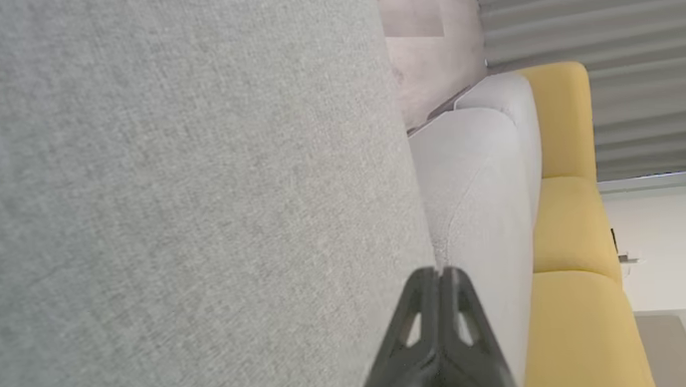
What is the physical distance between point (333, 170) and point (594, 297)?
1.449 m

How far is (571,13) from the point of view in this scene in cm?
318.5

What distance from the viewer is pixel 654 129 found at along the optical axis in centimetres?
317.7

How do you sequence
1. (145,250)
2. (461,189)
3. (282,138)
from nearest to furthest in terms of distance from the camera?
(145,250), (282,138), (461,189)

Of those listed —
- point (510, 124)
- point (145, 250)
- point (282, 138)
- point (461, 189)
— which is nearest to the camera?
point (145, 250)

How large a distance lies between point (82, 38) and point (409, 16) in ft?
5.758

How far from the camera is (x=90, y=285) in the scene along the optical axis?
128 millimetres

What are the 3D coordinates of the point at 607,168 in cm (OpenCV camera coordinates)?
(194.9, -20.6, 336.9)

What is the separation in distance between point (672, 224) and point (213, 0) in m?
2.911

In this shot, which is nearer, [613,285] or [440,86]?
[613,285]

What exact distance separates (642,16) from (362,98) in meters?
3.535

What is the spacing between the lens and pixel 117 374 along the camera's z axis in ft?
0.425

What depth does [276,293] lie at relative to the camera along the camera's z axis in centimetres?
18.8

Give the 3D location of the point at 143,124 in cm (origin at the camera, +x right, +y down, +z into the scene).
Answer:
(-5.5, -1.9, 15.0)

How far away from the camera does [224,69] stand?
0.602 feet

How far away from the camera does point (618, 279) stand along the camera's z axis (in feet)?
5.171

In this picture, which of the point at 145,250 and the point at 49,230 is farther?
the point at 145,250

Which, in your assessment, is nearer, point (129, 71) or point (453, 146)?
point (129, 71)

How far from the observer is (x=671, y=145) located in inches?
124.51

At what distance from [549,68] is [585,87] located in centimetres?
24.3

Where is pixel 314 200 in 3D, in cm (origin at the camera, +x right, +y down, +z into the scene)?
(-1.2, 0.4, 22.1)

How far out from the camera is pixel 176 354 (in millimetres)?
145

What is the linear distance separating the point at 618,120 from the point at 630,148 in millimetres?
227
